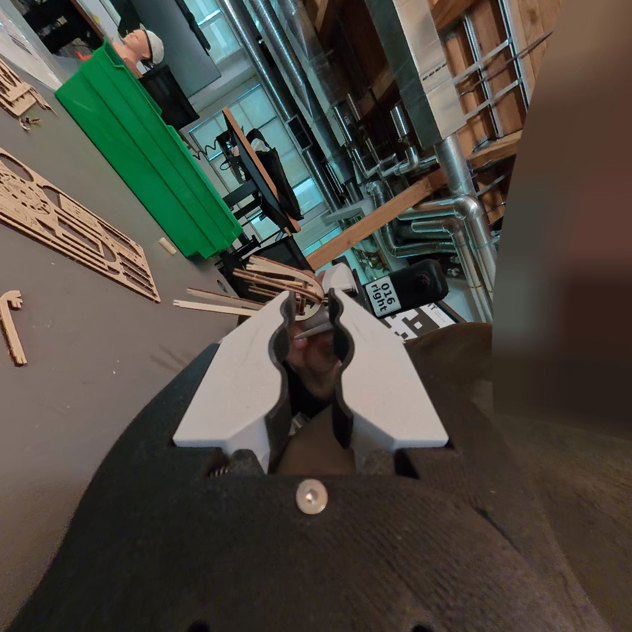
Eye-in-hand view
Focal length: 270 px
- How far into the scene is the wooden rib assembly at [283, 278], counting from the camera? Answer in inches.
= 6.2
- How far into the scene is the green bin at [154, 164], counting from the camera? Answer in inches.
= 15.8
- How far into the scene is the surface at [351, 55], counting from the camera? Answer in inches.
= 142.8
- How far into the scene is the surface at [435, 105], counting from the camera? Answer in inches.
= 88.8
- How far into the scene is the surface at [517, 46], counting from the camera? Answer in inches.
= 85.2
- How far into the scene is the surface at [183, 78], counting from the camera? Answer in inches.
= 173.4
